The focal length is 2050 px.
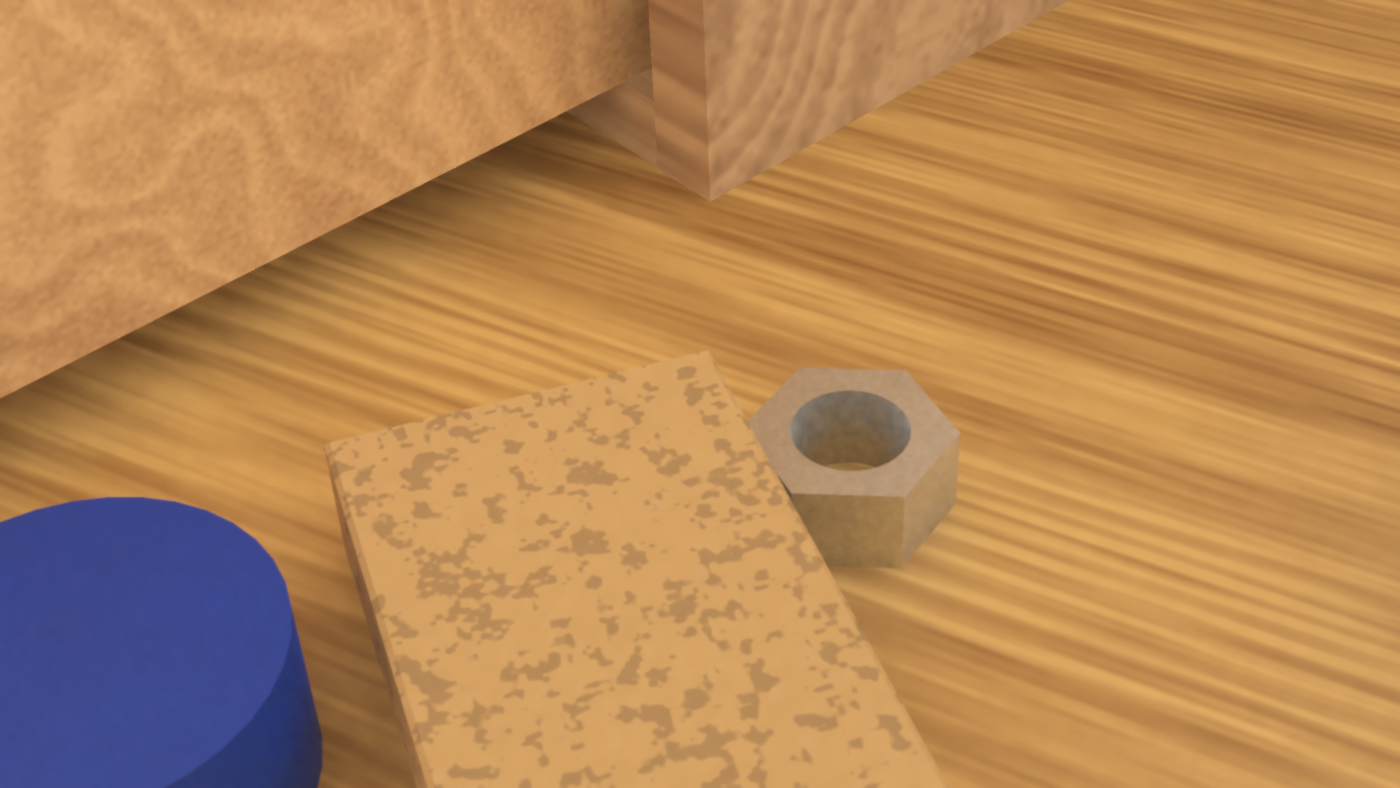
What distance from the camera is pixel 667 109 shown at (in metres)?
0.340

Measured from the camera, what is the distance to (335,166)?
313 mm

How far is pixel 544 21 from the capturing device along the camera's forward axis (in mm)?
328

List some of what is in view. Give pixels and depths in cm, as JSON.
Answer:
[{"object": "nut", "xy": [865, 434], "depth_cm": 29.0}]

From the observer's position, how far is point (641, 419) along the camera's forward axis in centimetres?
27.1

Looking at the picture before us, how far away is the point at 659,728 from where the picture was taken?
231mm

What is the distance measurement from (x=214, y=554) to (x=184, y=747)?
30 millimetres

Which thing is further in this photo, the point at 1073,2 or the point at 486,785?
the point at 1073,2

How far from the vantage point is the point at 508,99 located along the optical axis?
331 mm

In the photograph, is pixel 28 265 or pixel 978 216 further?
pixel 978 216

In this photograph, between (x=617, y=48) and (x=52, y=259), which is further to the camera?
(x=617, y=48)

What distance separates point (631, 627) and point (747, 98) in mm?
123

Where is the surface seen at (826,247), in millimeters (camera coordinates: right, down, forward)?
(21, -24, 333)

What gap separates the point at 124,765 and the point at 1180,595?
0.136 meters

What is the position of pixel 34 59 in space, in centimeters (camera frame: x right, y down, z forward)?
(-8.7, -4.4, 26.8)

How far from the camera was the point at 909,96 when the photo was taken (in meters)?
0.366

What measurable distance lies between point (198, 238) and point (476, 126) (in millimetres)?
51

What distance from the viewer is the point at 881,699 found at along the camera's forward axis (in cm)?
23.3
